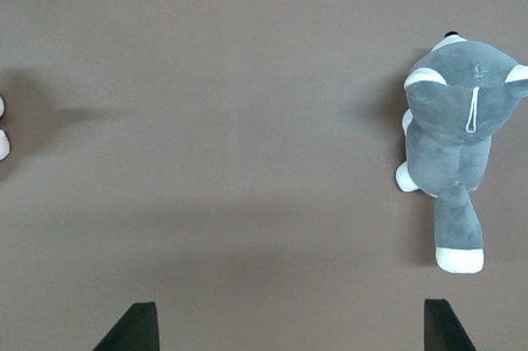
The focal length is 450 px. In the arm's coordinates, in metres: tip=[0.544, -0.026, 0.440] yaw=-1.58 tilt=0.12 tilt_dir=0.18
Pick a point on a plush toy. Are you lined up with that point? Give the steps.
Plush toy: at (465, 86)
Spot straight below the gripper: (318, 188)
Offset right in the picture ~ 0.151 m
Offset up in the picture ~ 0.113 m
Picture right, in the arm's axes = (cos(yaw), sin(yaw)) = (cos(-1.58), sin(-1.58)) = (-0.009, -1.000)
Picture up, in the arm's axes = (-sin(yaw), cos(yaw)) = (1.000, -0.009)
Move = offset right * picture right + offset up * picture up = 0.151 * (-0.009, -1.000) + 0.113 * (1.000, -0.009) = (0.112, -0.152) m
New position = tip + move = (0.544, -0.026) + (0.112, -0.152) = (0.656, -0.178) m
Length of the move = sqrt(0.112**2 + (-0.152)**2) = 0.189 m
Lined up (within 0.02 m)? 0.189 >= 0.02, so no
